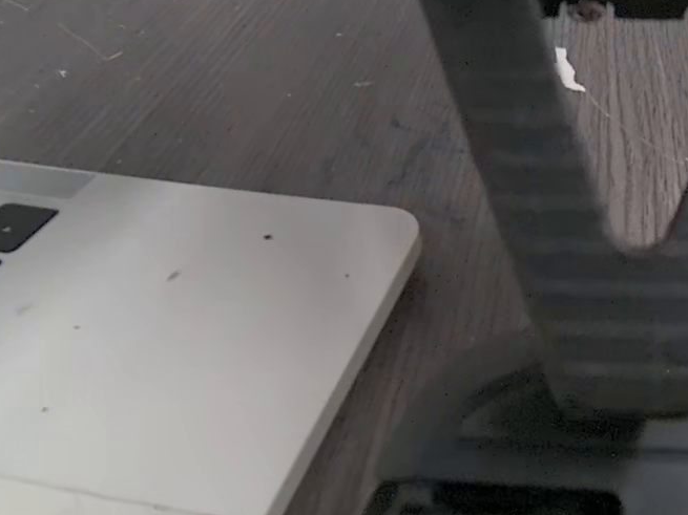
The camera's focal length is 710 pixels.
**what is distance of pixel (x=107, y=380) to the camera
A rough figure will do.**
0.16m

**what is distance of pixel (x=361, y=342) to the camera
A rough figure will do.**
0.16m

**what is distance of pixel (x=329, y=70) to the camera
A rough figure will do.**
0.27m

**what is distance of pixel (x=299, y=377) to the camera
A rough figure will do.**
0.16m

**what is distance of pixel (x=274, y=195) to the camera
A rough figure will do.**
0.21m

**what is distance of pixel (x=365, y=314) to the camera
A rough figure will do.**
0.17m

